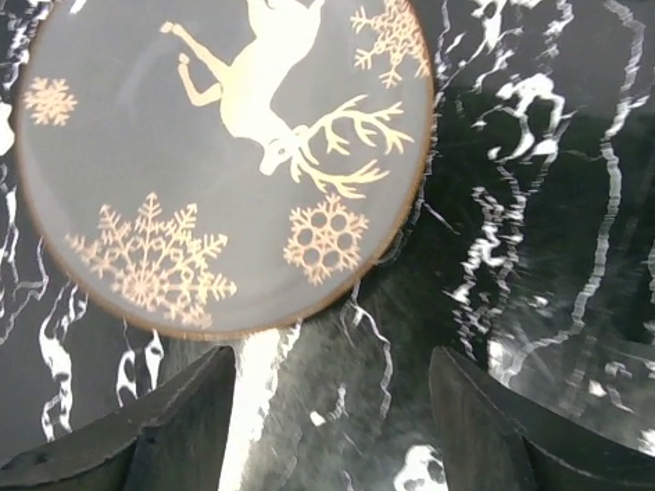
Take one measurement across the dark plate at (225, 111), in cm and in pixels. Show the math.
Physical size ~ 21.0 cm
Edge pixels: (18, 144), (428, 144)
Size in the image = 428 - 18 = 410 px
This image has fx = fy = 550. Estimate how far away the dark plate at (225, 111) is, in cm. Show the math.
Depth = focal length * physical size / size in the image = 550 * 21.0 / 410 = 28.2 cm
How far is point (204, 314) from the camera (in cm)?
26.4
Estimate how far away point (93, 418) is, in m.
0.307
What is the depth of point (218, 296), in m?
0.266
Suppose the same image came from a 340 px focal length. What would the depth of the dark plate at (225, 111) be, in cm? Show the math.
Depth = focal length * physical size / size in the image = 340 * 21.0 / 410 = 17.4 cm
